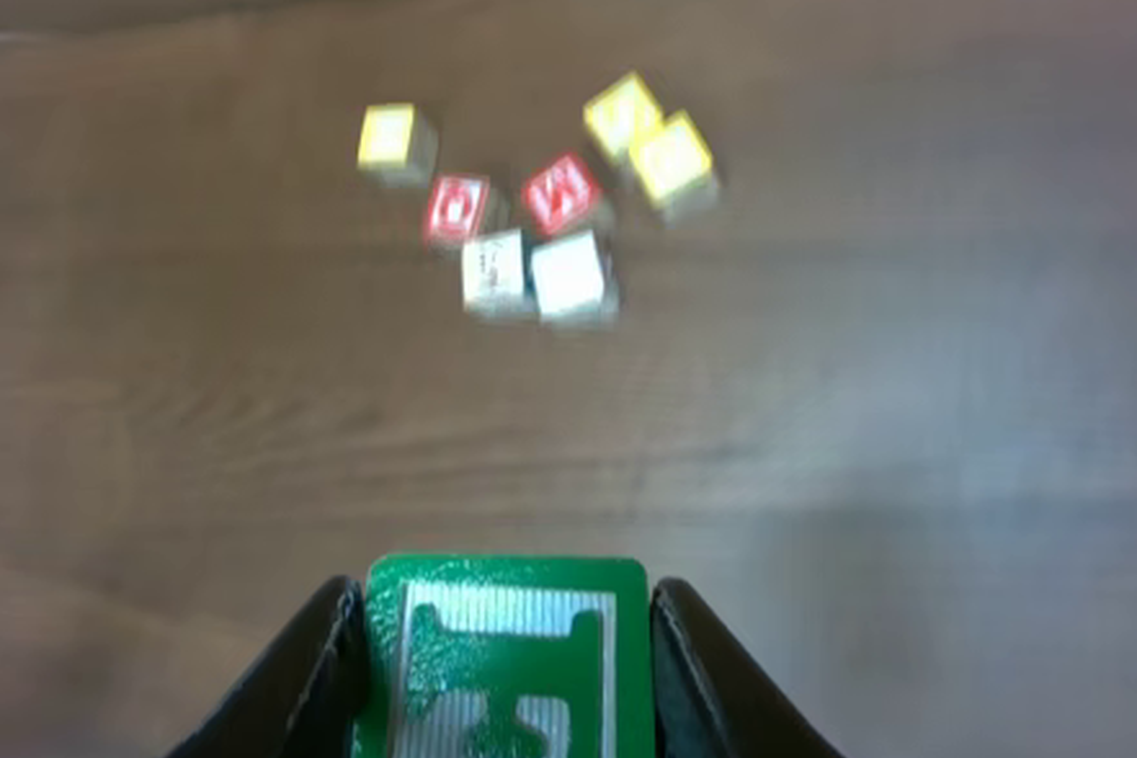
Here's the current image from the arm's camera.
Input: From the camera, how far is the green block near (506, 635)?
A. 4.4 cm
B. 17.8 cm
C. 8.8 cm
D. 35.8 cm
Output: C
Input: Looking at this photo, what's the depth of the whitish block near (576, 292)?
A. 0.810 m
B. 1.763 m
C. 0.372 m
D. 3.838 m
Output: C
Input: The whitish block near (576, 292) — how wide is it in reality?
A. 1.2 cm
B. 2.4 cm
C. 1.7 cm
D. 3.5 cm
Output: D
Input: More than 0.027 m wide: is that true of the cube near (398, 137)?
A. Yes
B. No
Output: A
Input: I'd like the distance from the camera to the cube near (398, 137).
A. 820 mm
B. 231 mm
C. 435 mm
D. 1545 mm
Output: C
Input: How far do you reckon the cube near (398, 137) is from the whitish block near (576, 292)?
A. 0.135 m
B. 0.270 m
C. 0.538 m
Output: A
